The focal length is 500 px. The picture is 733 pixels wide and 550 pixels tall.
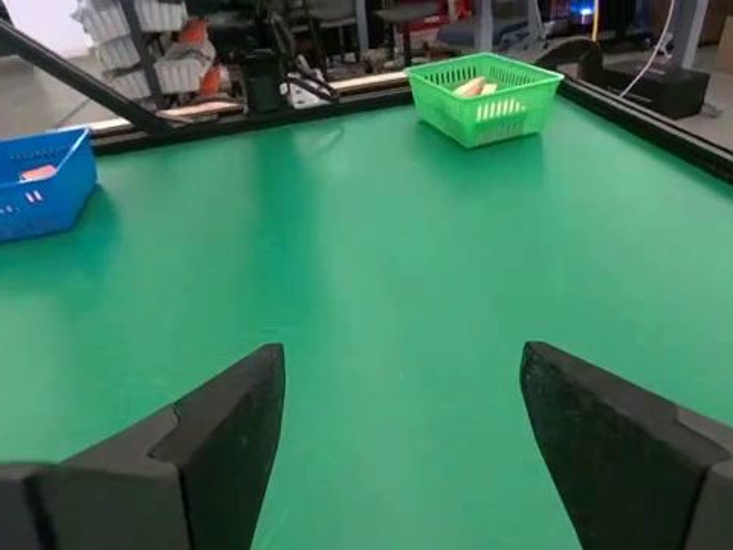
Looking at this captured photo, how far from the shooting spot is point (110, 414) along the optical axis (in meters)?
0.261

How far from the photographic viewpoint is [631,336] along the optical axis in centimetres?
27.1

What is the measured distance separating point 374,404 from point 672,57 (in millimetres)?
3059

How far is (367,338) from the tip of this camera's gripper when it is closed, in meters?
0.184

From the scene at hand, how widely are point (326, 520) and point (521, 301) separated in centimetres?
17.3

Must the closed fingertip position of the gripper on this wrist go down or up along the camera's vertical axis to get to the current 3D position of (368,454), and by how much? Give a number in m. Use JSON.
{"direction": "down", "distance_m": 0.064}

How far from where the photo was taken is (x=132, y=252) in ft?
1.309

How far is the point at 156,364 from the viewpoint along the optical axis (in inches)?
11.44

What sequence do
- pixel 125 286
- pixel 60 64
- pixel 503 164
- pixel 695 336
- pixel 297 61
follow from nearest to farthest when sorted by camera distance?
pixel 695 336 → pixel 125 286 → pixel 503 164 → pixel 60 64 → pixel 297 61

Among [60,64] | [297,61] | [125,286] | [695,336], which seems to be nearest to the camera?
[695,336]

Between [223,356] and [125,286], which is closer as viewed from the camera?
[223,356]

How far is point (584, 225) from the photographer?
1.200 ft

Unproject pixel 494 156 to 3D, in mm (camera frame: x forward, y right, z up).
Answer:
(478, 122, 114)

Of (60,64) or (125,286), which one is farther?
(60,64)

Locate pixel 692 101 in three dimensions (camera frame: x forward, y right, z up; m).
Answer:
(2.423, 1.585, 0.843)

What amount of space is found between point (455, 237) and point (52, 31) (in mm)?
3705

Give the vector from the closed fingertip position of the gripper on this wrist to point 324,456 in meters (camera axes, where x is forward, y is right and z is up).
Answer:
(0.120, -0.027, -0.065)

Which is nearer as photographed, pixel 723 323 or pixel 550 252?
pixel 723 323

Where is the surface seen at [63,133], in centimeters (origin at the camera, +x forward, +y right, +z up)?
(51.4, -32.4, 15.1)

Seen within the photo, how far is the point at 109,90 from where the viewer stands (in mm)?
571

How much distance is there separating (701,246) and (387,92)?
0.424m

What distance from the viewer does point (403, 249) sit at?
0.364 m

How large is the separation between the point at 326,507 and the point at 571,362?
15.3cm

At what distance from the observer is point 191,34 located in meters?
0.606

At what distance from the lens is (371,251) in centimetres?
36.6

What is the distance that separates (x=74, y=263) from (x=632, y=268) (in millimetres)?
418

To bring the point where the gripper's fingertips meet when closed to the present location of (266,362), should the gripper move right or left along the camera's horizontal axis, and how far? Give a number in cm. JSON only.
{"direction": "left", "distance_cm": 2.6}
